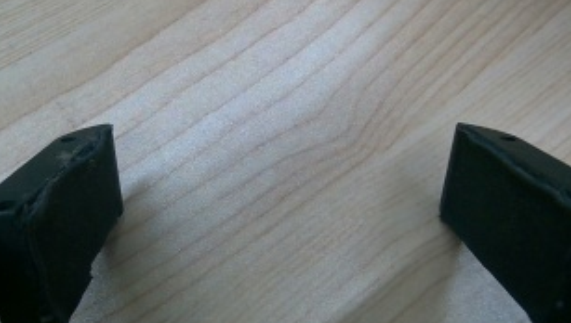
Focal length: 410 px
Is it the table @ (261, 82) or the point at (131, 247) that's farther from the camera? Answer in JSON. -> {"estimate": "table @ (261, 82)"}
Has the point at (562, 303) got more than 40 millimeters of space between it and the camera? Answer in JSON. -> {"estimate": true}
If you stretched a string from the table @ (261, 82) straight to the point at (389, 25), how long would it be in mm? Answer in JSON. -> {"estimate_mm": 45}
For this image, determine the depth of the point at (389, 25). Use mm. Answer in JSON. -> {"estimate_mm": 127}
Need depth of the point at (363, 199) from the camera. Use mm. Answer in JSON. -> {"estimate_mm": 103}
